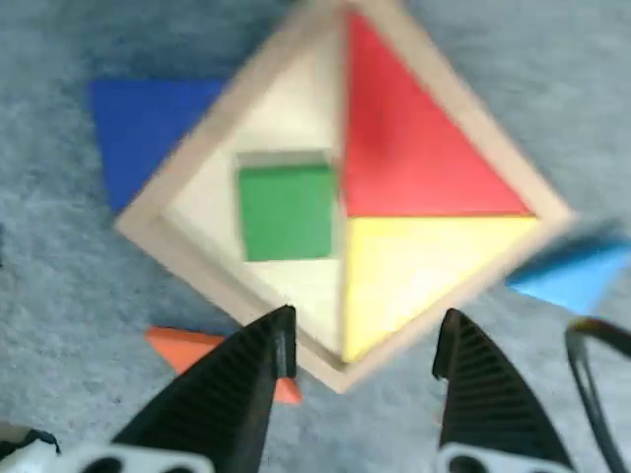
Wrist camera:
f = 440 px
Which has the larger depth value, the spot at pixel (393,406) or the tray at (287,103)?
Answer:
spot at pixel (393,406)
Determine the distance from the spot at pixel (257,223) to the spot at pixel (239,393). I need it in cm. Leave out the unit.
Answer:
8.5
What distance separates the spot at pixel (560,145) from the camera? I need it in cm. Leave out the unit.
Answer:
16.0
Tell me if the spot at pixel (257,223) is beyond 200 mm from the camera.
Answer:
Nope.
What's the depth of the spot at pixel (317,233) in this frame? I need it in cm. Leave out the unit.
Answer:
16.9
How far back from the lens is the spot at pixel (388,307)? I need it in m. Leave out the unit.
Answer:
0.181
